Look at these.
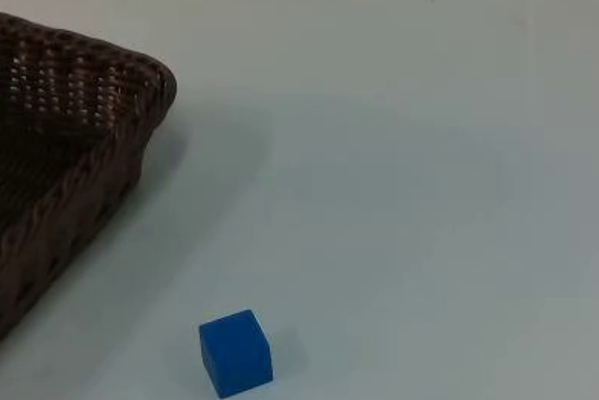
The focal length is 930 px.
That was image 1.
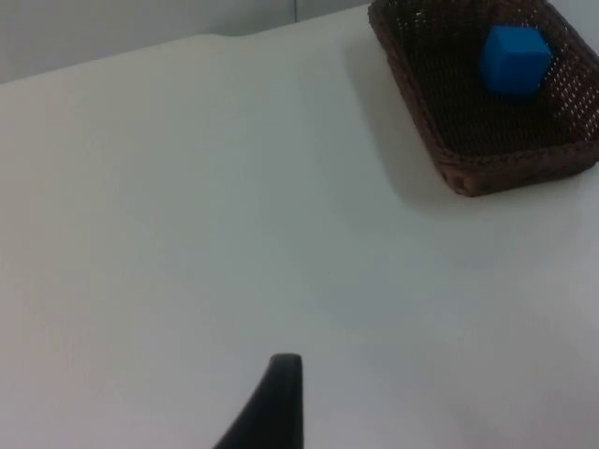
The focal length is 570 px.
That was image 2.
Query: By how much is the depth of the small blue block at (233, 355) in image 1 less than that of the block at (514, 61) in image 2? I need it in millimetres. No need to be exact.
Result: 121 mm
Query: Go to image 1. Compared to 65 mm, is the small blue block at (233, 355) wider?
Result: No
